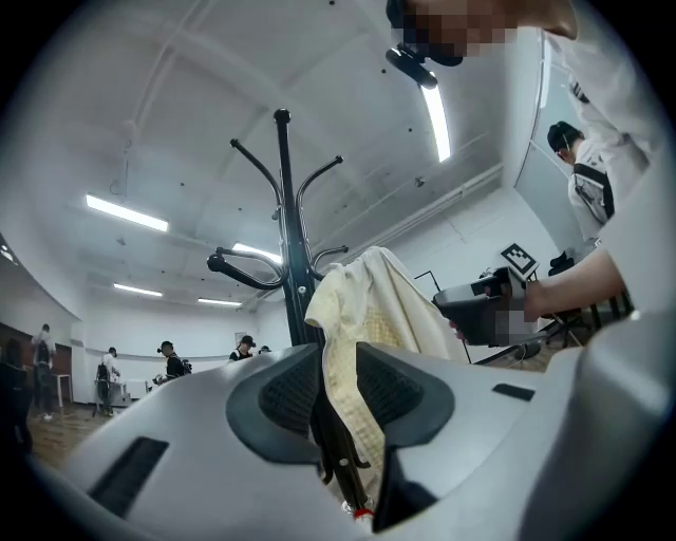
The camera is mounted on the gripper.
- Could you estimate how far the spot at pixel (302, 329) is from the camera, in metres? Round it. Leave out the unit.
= 0.2
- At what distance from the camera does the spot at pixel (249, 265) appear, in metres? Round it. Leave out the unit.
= 3.7
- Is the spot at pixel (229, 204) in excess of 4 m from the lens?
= nope
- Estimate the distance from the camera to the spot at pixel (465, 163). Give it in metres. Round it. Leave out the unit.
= 2.4
